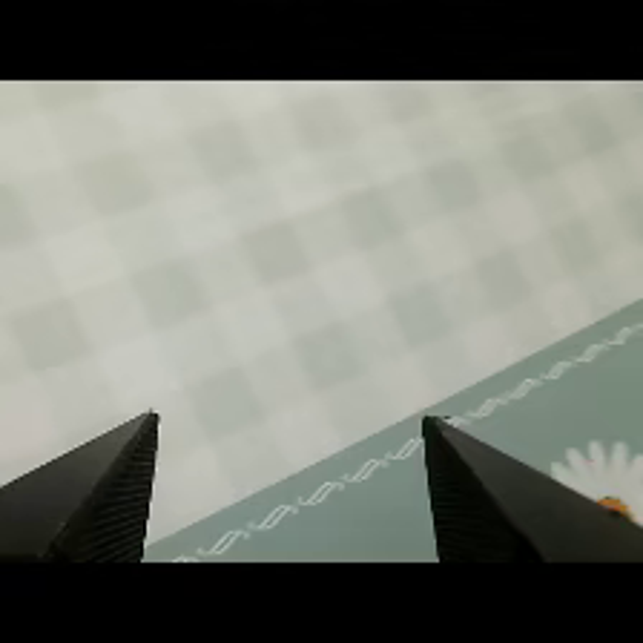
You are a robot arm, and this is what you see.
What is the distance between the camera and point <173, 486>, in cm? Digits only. 40.8
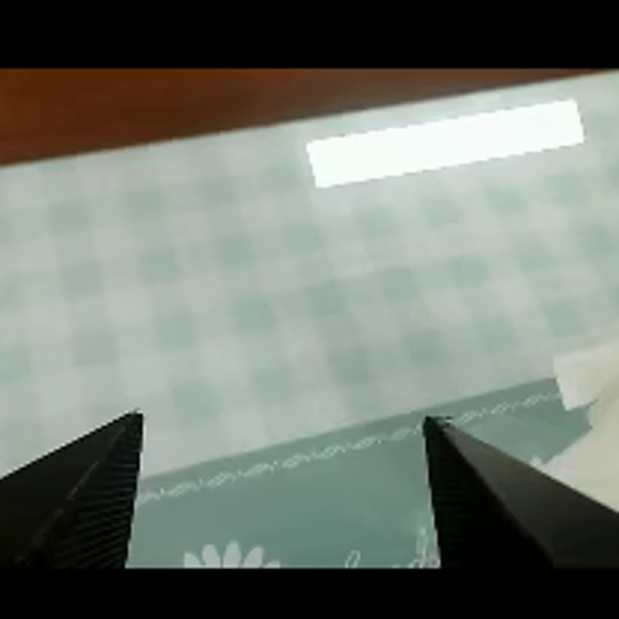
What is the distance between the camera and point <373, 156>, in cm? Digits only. 78.6
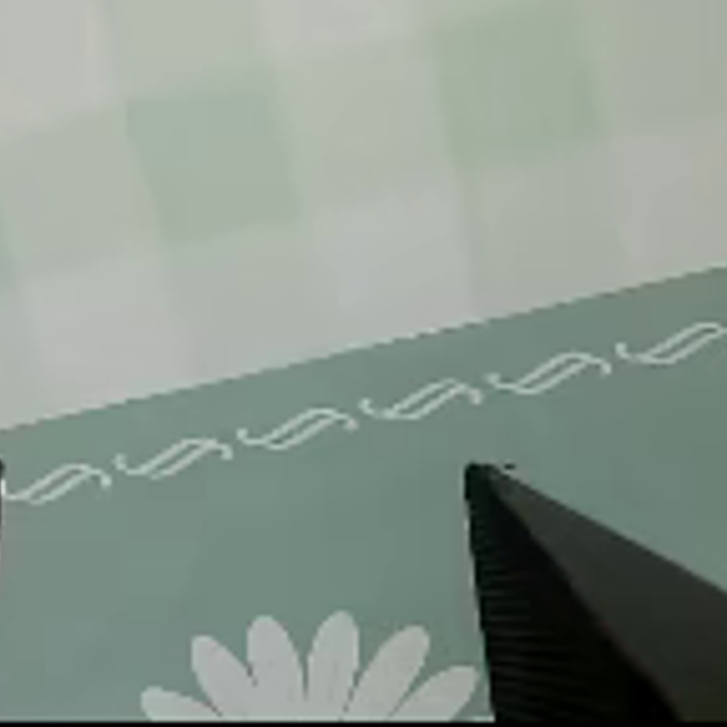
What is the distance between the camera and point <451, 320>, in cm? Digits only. 32.8
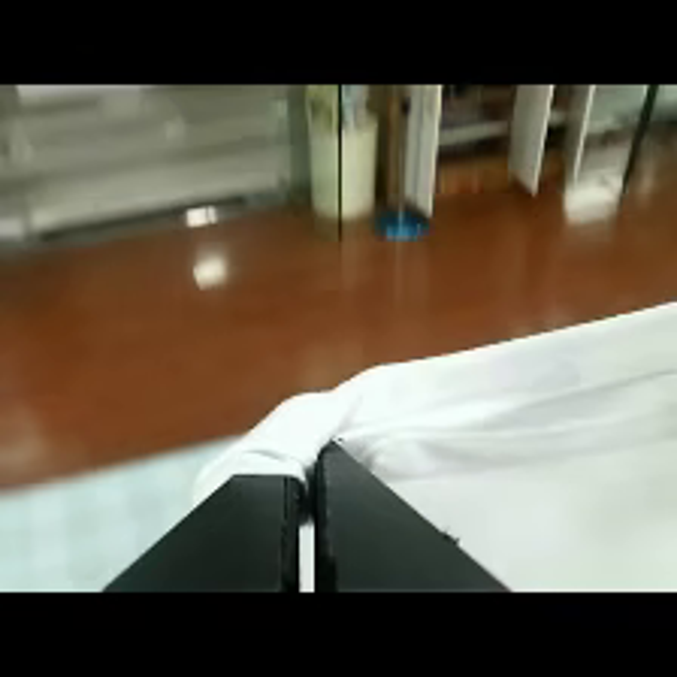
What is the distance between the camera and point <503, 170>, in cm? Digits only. 235.6
